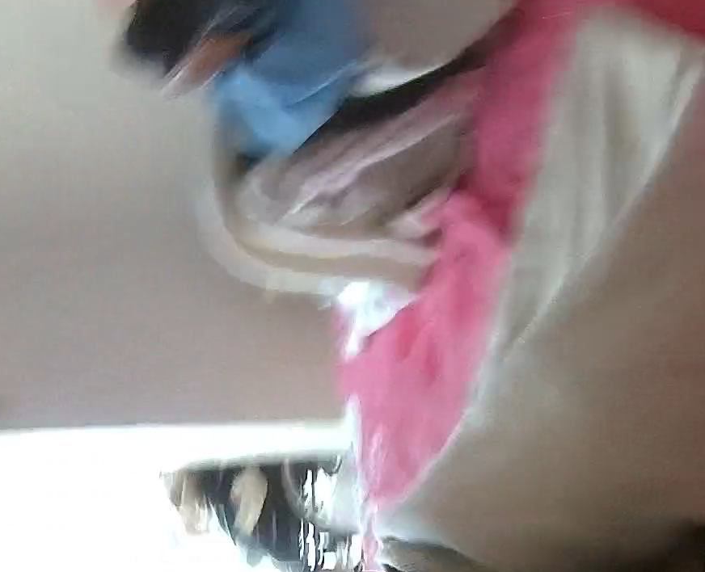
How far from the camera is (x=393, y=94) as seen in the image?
1.170ft

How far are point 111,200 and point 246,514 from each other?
1.167m

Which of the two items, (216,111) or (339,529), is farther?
(339,529)

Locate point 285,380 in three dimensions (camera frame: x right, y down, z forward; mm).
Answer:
(-203, 279, 1808)

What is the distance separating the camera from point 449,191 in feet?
1.377

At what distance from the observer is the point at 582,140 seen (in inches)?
8.54

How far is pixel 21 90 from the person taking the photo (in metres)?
1.479

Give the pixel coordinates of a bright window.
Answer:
(44, 539)

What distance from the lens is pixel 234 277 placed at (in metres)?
1.956

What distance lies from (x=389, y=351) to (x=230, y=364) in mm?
1279

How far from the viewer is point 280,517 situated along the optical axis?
2.013 m

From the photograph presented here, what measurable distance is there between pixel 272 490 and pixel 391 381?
5.178 feet

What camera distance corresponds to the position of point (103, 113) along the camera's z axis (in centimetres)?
161.8

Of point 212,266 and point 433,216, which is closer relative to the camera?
point 433,216

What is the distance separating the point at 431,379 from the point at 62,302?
1.704m

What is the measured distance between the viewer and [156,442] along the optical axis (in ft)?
5.666

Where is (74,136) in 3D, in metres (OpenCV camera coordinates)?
(-0.846, -0.481, 1.671)

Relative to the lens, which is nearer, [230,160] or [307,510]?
[230,160]
